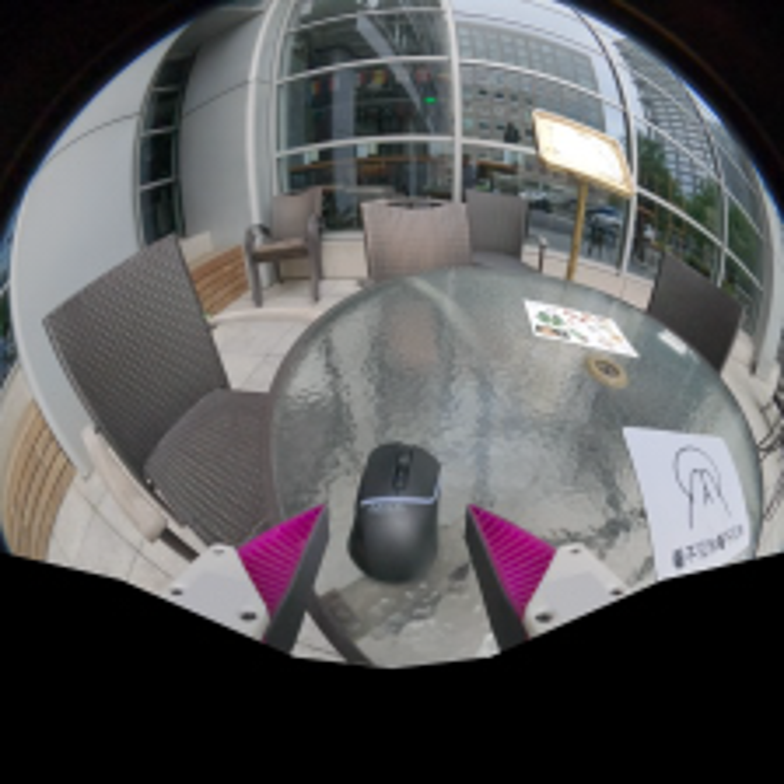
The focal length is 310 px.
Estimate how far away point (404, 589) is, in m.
0.181
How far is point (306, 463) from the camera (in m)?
0.272
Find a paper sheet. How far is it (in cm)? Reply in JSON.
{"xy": [579, 323], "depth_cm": 49.1}
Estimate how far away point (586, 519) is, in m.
0.208
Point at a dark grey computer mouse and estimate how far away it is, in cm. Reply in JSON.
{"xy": [397, 512], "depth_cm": 19.3}
